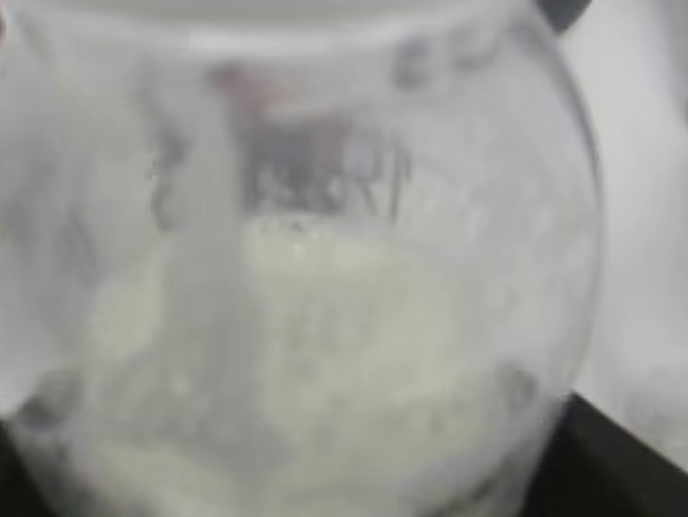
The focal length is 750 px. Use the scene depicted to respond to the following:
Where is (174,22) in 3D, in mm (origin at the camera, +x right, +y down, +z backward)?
(-59, -82, -260)

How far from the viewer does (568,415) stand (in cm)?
10.2

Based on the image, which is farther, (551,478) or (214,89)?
(214,89)

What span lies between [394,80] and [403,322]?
0.098 metres

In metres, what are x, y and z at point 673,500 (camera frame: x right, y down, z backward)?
(0.035, 0.026, -0.082)

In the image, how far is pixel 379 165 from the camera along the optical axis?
21.5cm

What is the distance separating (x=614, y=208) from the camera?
8.10 inches

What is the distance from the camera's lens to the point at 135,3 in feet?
0.882

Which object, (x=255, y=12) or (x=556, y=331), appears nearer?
(x=556, y=331)

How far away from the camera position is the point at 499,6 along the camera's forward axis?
25.9 cm

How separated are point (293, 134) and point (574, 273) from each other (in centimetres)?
8.9

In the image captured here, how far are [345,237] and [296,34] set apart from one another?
3.68 inches

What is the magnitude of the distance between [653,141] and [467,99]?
2.16 inches

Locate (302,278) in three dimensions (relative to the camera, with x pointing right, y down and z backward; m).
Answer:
(-0.010, 0.005, -0.186)

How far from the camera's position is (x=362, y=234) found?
0.645 ft

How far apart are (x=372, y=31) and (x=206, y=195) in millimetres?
93

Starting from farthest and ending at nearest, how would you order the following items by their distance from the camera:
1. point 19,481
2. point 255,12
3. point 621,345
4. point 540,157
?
point 255,12 → point 540,157 → point 621,345 → point 19,481

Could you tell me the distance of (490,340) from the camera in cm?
17.5

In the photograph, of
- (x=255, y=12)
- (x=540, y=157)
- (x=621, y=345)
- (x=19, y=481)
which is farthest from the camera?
(x=255, y=12)

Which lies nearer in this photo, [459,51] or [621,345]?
[621,345]

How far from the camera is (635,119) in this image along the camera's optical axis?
231mm

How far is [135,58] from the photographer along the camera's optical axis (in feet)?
0.806

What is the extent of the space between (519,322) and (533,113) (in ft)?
0.267
